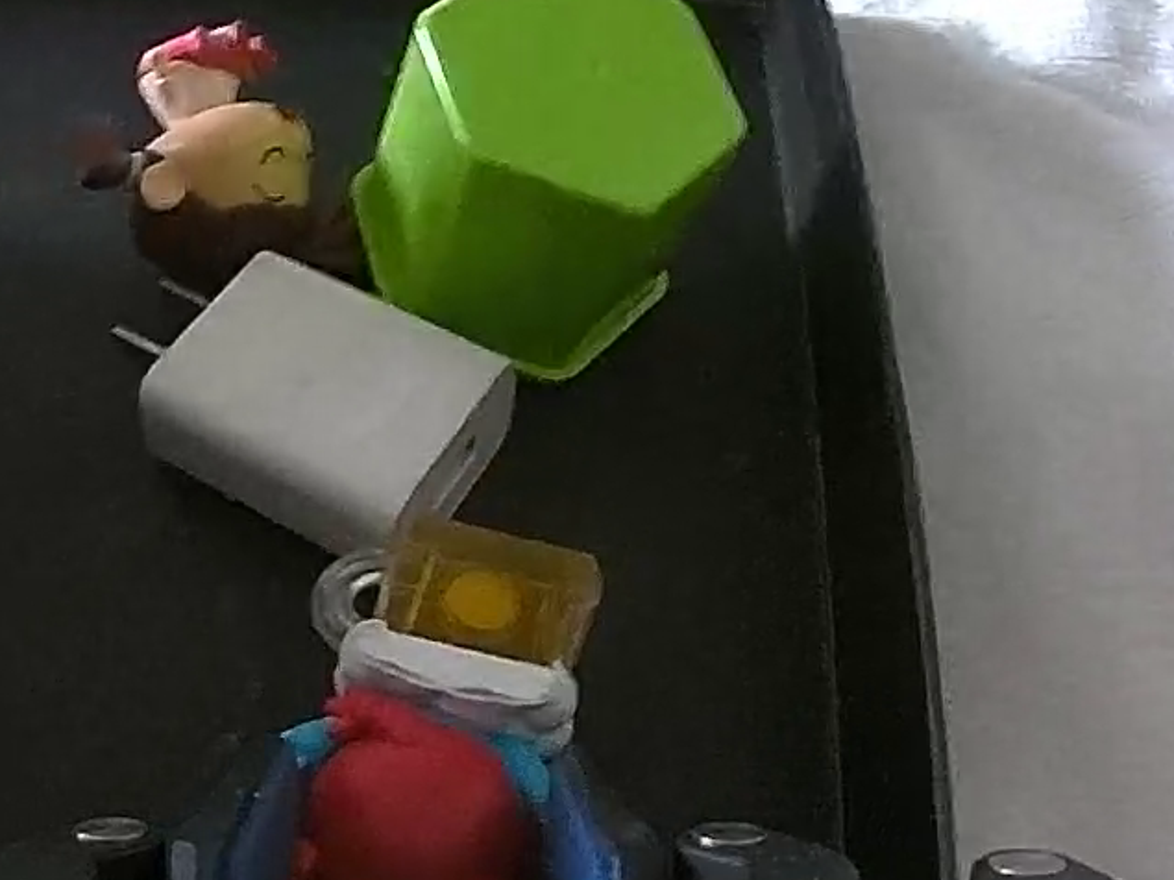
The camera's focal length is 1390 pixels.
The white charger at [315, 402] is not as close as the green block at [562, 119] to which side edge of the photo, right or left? right
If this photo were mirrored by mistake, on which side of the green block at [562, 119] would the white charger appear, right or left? right
